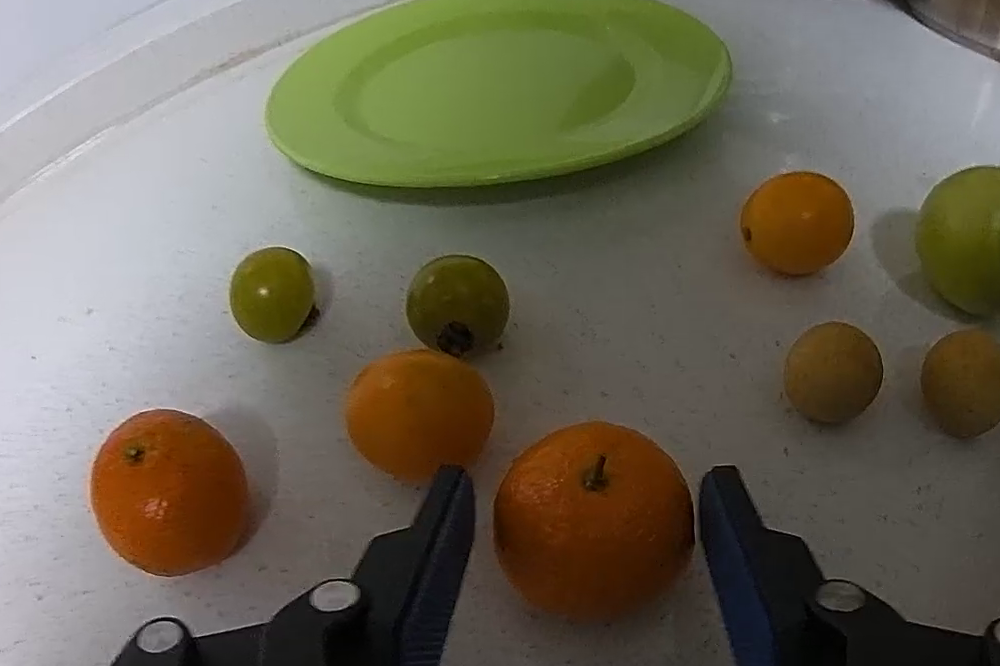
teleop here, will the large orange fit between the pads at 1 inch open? no
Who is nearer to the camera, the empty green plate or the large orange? the large orange
